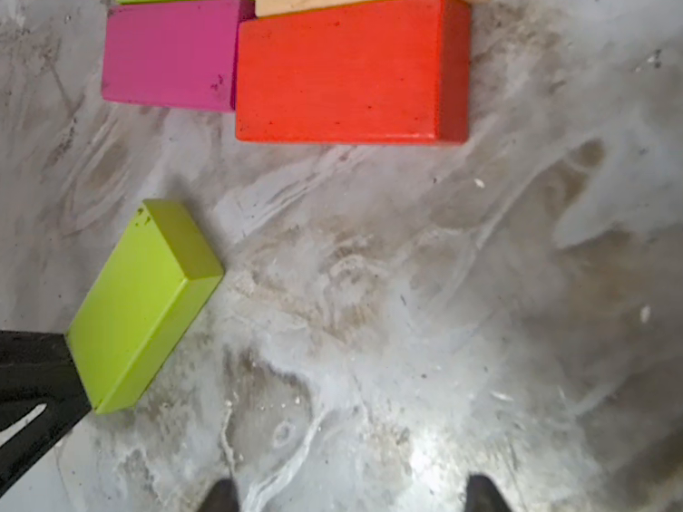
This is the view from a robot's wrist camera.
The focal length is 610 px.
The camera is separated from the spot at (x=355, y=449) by 159 mm.
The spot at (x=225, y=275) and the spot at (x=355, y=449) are 59 mm apart.
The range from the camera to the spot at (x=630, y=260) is 116 mm.
